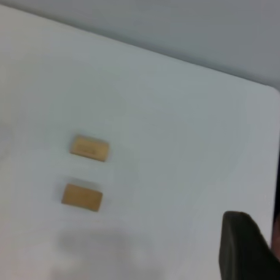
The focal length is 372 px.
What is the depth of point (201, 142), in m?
0.70
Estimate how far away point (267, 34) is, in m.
0.62
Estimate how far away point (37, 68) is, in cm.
67.1
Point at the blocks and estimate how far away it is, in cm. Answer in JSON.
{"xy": [81, 196], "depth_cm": 59.3}
